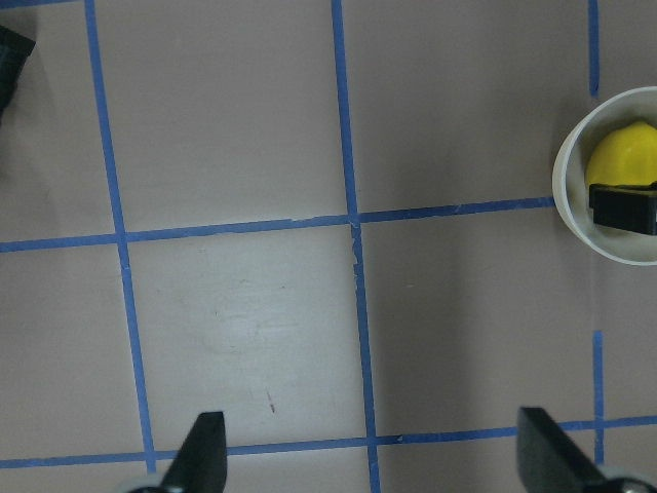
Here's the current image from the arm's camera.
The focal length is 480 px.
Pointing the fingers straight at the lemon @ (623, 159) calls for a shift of 24 centimeters to the right and 11 centimeters up.
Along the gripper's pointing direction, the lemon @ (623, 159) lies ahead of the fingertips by 27 centimeters.
